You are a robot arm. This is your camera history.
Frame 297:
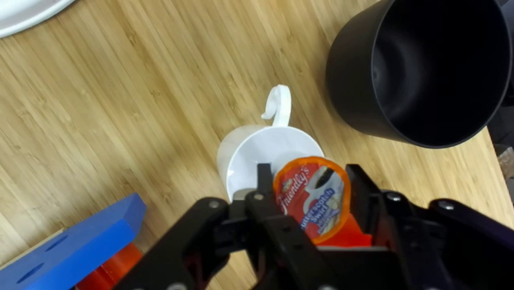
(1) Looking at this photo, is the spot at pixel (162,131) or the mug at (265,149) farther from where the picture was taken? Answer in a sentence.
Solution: Given the spot at pixel (162,131) and the mug at (265,149), the farther one from the lens is the spot at pixel (162,131).
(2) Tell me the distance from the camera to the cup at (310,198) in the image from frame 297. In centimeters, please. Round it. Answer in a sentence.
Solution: From where the picture was taken, the cup at (310,198) in the image from frame 297 is about 16 cm away.
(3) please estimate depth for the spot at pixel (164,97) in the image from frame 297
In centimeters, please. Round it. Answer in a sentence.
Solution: The spot at pixel (164,97) in the image from frame 297 sits 25 cm from the camera.
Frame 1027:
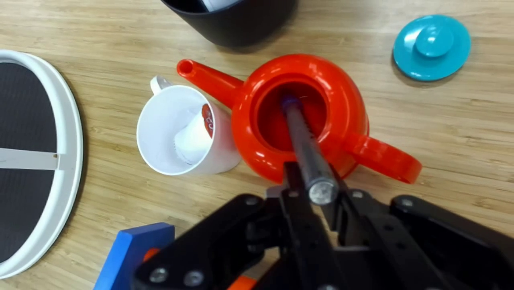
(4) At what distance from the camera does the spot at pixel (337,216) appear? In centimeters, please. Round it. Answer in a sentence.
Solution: The camera sees the spot at pixel (337,216) at a depth of 13 cm.
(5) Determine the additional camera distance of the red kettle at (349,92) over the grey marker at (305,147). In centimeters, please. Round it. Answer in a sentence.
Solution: The red kettle at (349,92) sits deeper in the scene than the grey marker at (305,147), by 3 cm.
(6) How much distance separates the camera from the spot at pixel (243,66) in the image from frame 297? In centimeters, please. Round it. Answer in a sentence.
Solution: The range from the camera to the spot at pixel (243,66) in the image from frame 297 is 27 cm.
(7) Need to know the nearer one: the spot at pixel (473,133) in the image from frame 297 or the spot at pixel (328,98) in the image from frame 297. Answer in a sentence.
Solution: Of the spot at pixel (473,133) in the image from frame 297 and the spot at pixel (328,98) in the image from frame 297, the lower depth value goes to the spot at pixel (473,133) in the image from frame 297.
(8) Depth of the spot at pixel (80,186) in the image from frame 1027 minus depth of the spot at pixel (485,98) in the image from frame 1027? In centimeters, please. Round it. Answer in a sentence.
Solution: The front-to-back separation from the spot at pixel (485,98) in the image from frame 1027 back to the spot at pixel (80,186) in the image from frame 1027 is 13 cm.
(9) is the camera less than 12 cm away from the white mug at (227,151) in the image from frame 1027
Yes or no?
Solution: no
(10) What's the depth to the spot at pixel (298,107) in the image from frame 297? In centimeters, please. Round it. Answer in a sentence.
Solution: Measured from the camera, the spot at pixel (298,107) in the image from frame 297 is 29 cm away.
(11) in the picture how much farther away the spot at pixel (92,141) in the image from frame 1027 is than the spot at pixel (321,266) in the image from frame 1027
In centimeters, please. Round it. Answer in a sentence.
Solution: The distance from the camera to the spot at pixel (92,141) in the image from frame 1027 exceeds that to the spot at pixel (321,266) in the image from frame 1027 by 29 cm.
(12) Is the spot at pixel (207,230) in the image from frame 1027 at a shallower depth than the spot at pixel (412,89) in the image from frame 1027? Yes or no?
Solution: yes
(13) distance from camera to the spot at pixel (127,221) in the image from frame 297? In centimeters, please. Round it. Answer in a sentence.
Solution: In camera coordinates, the spot at pixel (127,221) in the image from frame 297 has a depth of 18 cm.
